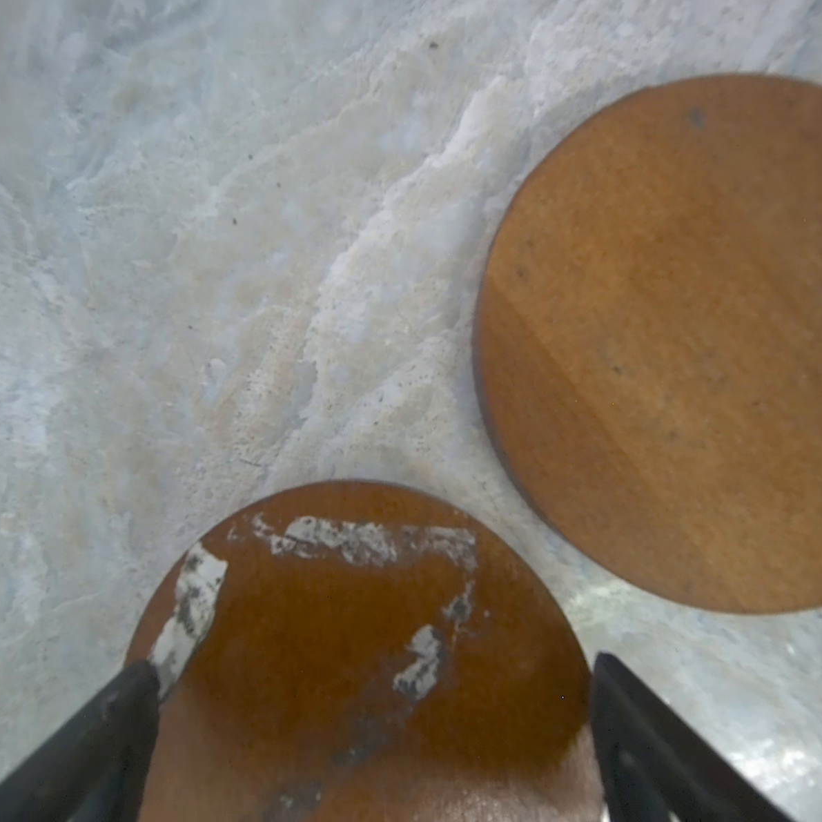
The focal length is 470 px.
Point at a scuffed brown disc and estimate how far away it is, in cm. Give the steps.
Location: (751, 368)
Endpoints: (681, 601), (814, 86)
Apparent size = √((814 − 681)² + (601 − 86)²) = 532 px
Real size ≈ 11.0 cm
Distance from the camera = focal length × real size ÷ apparent size = 470 × 11.0 ÷ 532 = 9.7 cm
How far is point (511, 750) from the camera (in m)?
0.10
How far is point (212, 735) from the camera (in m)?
0.10
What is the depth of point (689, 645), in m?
0.11
